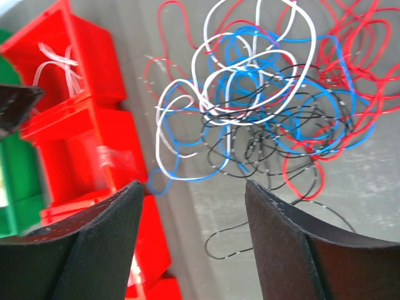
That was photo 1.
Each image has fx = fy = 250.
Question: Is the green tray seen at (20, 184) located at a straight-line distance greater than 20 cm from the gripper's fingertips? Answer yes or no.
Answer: Yes

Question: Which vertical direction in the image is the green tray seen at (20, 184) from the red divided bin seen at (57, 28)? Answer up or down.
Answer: down

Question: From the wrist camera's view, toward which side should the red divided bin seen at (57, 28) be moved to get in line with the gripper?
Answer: right

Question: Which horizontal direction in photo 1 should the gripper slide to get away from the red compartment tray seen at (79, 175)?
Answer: right

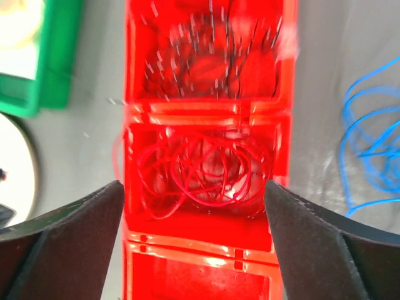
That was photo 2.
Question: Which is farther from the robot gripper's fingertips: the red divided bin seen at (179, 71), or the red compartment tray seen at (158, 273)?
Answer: red compartment tray

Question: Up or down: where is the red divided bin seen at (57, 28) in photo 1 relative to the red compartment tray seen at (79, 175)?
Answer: up

